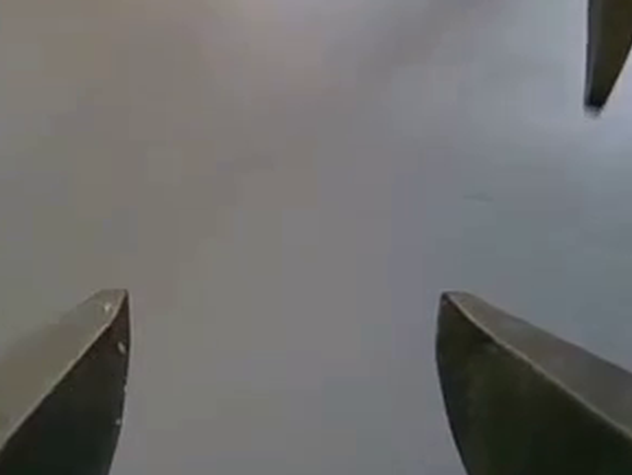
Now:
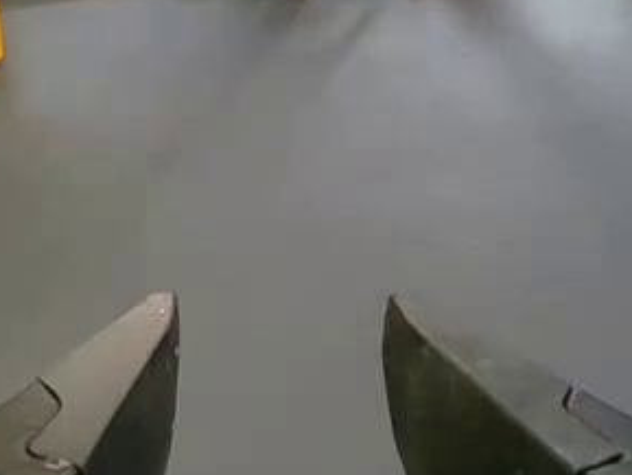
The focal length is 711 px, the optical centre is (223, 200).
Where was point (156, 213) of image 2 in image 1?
[390, 97]
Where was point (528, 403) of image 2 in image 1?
on the gripper
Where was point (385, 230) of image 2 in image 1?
out of view
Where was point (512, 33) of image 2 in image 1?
out of view
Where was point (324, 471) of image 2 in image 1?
hidden
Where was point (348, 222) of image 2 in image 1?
out of view
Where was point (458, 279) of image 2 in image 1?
out of view
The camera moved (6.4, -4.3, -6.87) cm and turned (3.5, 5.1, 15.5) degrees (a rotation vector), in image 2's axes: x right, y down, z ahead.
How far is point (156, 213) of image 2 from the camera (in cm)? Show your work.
Match in image 1: (390, 97)
Lens distortion: small
Corrected for the turn = (390, 97) rotated by (-3.5, -5.1, -15.5) degrees = (297, 110)
Disparity in x = 297 - 156 = 141 px
Pixels from centre = 297 - 223 = 74 px
Depth = (focal length * move right - pixels from centre * move ahead) / disparity = (711 * 6.4 - 74 * (-6.87)) / 141 = (4550.4 - (-508.38)) / 141 = 5058.78 / 141 = 35.9 cm
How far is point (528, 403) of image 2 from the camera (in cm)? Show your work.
Match in image 1: it moves with the camera, so can't triangulate
Depth ≈ 6.9 cm
